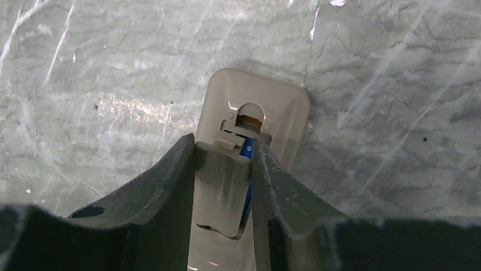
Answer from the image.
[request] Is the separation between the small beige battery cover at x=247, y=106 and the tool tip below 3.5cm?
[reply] yes
